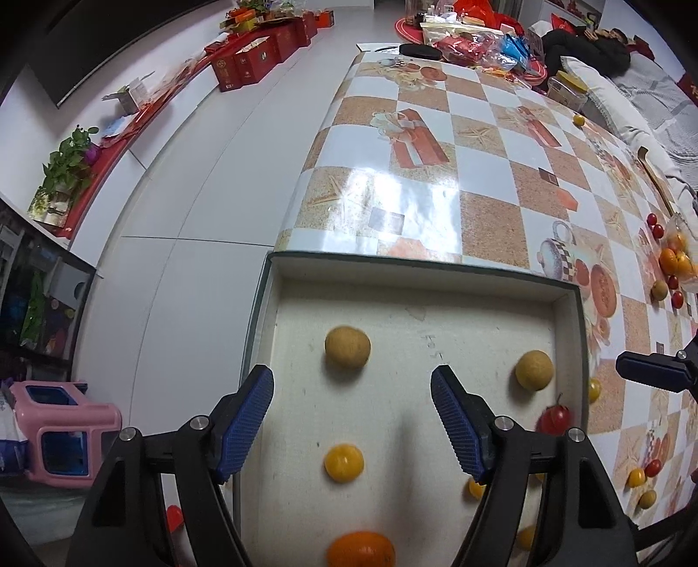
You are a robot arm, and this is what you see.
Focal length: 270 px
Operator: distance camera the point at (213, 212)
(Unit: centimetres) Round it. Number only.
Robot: 90
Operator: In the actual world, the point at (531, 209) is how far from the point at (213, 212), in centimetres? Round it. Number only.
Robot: 102
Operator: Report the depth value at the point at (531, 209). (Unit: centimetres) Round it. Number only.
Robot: 20
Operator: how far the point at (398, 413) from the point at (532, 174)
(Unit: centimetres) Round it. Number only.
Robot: 27
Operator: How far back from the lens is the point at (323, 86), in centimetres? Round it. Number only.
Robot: 119
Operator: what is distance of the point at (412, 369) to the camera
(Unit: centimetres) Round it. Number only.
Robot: 15
